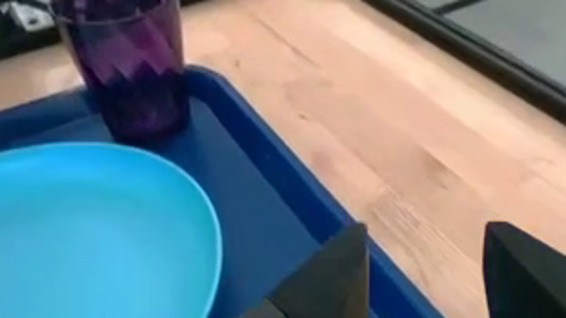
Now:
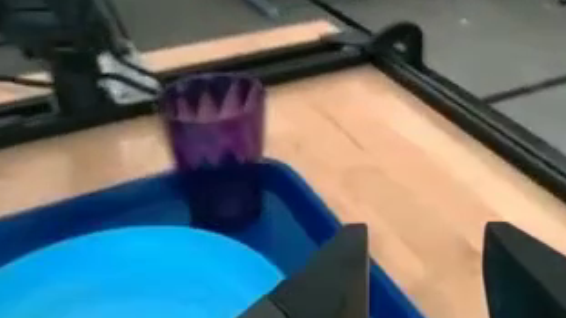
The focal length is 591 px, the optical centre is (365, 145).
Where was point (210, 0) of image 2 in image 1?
out of view
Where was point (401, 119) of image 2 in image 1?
[348, 26]
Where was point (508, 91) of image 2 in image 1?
[460, 0]
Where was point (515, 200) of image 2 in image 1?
[478, 106]
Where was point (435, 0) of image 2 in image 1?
out of view
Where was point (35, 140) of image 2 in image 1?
out of view
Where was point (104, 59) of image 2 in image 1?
out of view
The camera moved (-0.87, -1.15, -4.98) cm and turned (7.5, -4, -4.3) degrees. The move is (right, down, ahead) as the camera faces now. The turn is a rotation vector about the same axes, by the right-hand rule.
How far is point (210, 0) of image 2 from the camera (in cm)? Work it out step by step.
Match in image 1: out of view, so can't triangulate
Depth by eye ≈ 351.6 cm
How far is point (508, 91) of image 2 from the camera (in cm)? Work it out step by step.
Match in image 1: (460, 0)
Lens distortion: small
Without the rotation = (460, 0) rotated by (-7.5, 4, 4.3) degrees = (508, 87)
Parallax in y = 87 − 91 = -4 px, too small to triangulate
Depth by eye ≈ 257.7 cm
